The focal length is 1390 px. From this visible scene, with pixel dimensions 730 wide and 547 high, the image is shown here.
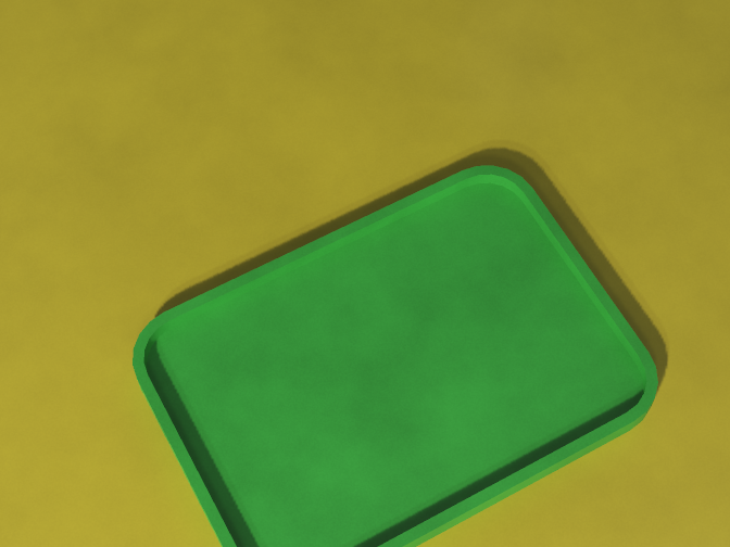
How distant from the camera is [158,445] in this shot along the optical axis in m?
0.596

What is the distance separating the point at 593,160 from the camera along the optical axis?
0.661 metres

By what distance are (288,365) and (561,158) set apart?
0.167 meters

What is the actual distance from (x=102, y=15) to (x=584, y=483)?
13.25 inches

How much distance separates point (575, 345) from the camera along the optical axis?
61.2 centimetres

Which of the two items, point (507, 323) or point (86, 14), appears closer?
point (507, 323)

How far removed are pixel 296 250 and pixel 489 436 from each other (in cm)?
12.2

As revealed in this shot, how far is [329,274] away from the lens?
63.0 cm

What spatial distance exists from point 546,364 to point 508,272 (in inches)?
1.88

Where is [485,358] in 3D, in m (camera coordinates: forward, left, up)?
(0.610, -0.053, -0.038)

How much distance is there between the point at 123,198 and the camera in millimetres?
654

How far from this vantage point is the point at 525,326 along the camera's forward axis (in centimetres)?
61.7

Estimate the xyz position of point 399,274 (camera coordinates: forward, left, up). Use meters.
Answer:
(0.630, -0.016, 0.000)

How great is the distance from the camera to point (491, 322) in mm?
618

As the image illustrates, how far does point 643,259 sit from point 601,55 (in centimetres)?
11.6

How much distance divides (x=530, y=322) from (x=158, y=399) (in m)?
0.167

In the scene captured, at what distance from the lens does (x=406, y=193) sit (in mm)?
654

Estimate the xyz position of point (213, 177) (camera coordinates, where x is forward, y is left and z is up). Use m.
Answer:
(0.659, 0.072, 0.046)

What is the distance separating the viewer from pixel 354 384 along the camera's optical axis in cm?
60.5
